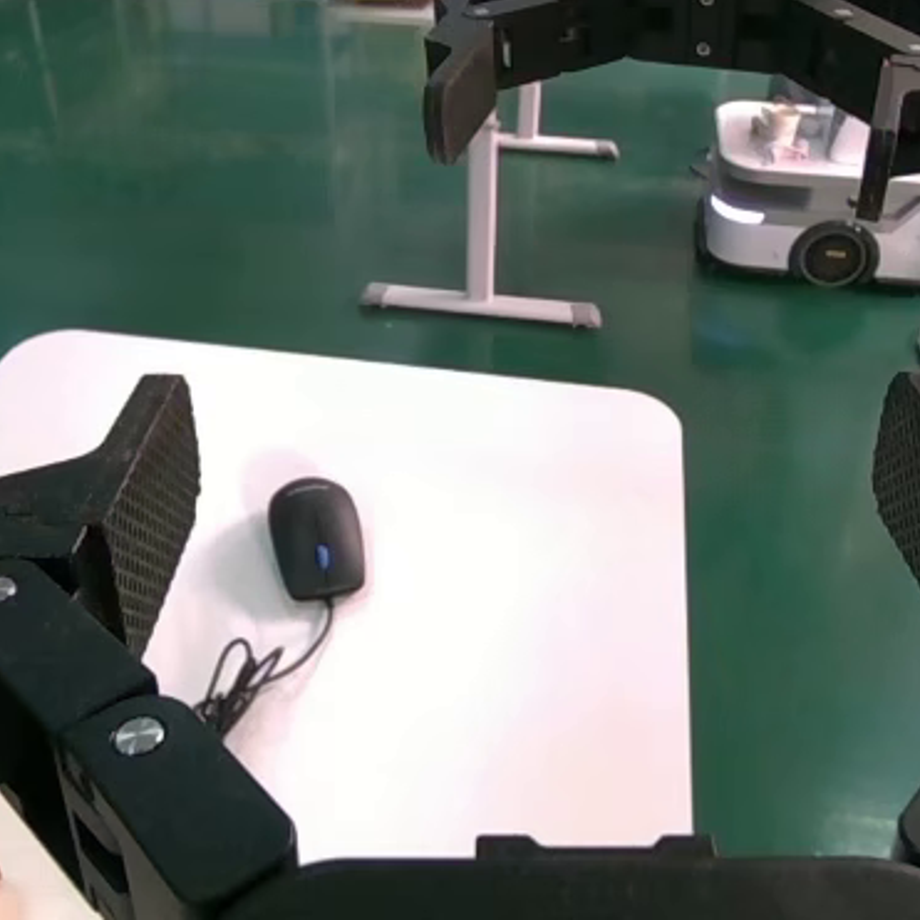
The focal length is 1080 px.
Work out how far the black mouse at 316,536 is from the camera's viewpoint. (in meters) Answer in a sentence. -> The distance from the camera to the black mouse at 316,536 is 0.641 m.
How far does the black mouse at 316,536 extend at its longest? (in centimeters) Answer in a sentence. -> A ruler laid along the black mouse at 316,536 would read about 7.6 cm.
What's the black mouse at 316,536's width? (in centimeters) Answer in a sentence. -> The breadth of the black mouse at 316,536 is about 5.2 cm.
